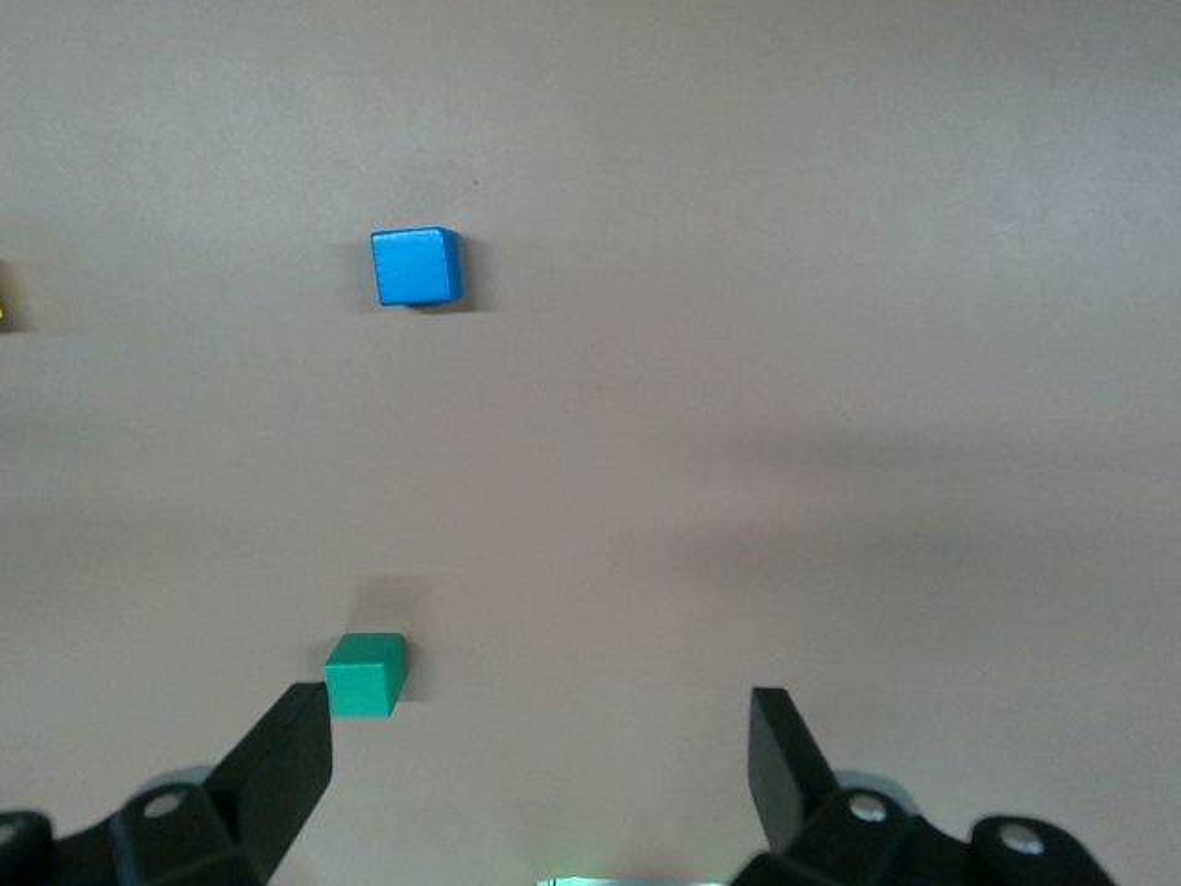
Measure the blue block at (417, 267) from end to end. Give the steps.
Actual size: about 6.0 cm
Edges: (376, 272), (462, 263)
Size in the image = sqrt((462 - 376)^2 + (272 - 263)^2) = 86 px
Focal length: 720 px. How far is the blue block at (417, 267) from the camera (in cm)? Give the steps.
Distance = focal length * actual size / size in the image = 720 * 6.0 / 86 = 50.2 cm
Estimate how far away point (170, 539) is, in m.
0.582
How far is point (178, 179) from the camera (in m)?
0.513
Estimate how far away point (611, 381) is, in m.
0.555
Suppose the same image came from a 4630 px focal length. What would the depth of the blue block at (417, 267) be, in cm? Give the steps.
Distance = focal length * actual size / size in the image = 4630 * 6.0 / 86 = 323.0 cm
